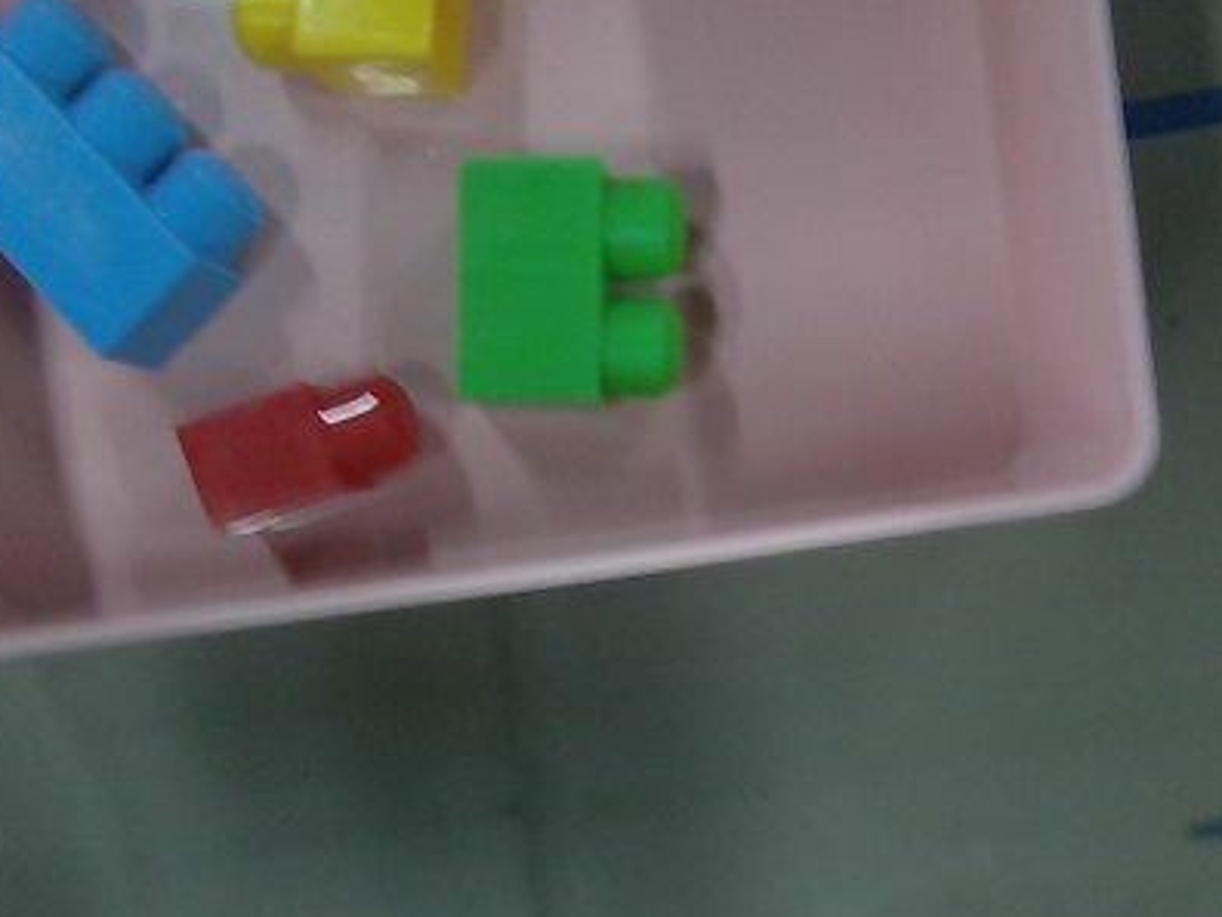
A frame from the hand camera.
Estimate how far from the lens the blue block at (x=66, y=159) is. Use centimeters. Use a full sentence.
The blue block at (x=66, y=159) lies at roughly 37.5 cm from the camera.
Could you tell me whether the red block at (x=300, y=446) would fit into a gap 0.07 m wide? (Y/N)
Y
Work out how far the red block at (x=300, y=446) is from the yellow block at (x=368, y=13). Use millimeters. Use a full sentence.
The actual distance between the red block at (x=300, y=446) and the yellow block at (x=368, y=13) is close to 114 mm.
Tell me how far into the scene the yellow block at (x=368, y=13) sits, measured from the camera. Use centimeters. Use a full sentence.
The range from the camera to the yellow block at (x=368, y=13) is 37.0 cm.
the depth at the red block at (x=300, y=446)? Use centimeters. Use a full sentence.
The z-distance from the camera to the red block at (x=300, y=446) is 38.2 cm.
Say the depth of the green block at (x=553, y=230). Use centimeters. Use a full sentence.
In camera coordinates, the green block at (x=553, y=230) has a depth of 36.9 cm.
